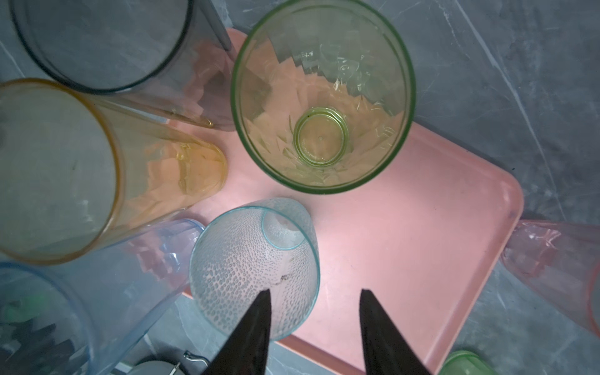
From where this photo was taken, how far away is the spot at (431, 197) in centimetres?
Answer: ~23.2 centimetres
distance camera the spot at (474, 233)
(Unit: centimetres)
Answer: ~23.4 centimetres
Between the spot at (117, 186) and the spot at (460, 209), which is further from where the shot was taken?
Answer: the spot at (460, 209)
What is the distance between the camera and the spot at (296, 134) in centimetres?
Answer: ~22.9 centimetres
